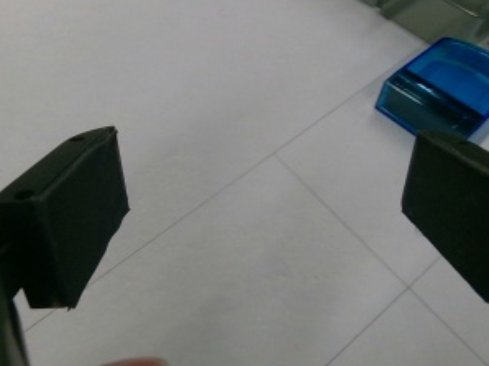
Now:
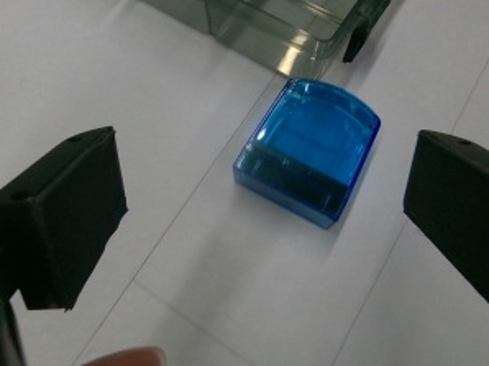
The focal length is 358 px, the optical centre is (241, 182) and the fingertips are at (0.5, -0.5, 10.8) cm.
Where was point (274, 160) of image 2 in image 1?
[420, 85]
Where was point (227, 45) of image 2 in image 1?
[388, 17]
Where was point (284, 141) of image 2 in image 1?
[432, 76]
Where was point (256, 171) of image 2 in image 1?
[403, 89]
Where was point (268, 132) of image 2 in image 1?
[418, 66]
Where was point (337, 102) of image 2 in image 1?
[479, 68]
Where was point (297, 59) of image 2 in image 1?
[455, 23]
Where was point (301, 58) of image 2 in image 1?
[460, 20]
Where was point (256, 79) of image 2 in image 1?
[407, 44]
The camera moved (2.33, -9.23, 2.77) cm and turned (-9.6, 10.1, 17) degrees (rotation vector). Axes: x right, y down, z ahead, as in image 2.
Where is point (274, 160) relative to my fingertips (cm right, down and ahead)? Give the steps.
In image 1: (420, 85)
Lens distortion: small
Corrected for the turn = (420, 85) rotated by (9.6, -10.1, -17) degrees = (313, -14)
Disparity in y = -14 - 160 = -174 px
Pixels from centre = -14 - 182 = -196 px
Depth = (focal length * move down - pixels from centre * move ahead) / disparity = (358 * (-9.23) - (-196) * 2.77) / (-174) = (-3304.34 - (-542.92)) / (-174) = -2761.42 / (-174) = 15.9 cm
Right of the camera = (x - centre x) * depth / focal length = (274 - 241) * 15.9 / 358 = 1.5 cm
Down from the camera = (y - centre y) * depth / focal length = (160 - 182) * 15.9 / 358 = -1.0 cm
From the fingertips = (right, down, depth) - fingertips = (1.5, -1.0, 15.9) - (0.5, -0.5, 10.8) = (1.0, -0.5, 5.1) cm
Between the fingers? no
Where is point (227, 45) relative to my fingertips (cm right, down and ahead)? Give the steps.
In image 1: (388, 17)
Lens distortion: small
Corrected for the turn = (388, 17) rotated by (9.6, -10.1, -17) degrees = (265, -82)
Disparity in y = -82 - 45 = -127 px
Pixels from centre = -82 - 182 = -264 px
Depth = (focal length * move down - pixels from centre * move ahead) / disparity = (358 * (-9.23) - (-264) * 2.77) / (-127) = (-3304.34 - (-731.28)) / (-127) = -2573.06 / (-127) = 20.3 cm
Right of the camera = (x - centre x) * depth / focal length = (227 - 241) * 20.3 / 358 = -0.8 cm
Down from the camera = (y - centre y) * depth / focal length = (45 - 182) * 20.3 / 358 = -7.8 cm
From the fingertips = (right, down, depth) - fingertips = (-0.8, -7.8, 20.3) - (0.5, -0.5, 10.8) = (-1.3, -7.3, 9.5) cm
Between the fingers? no
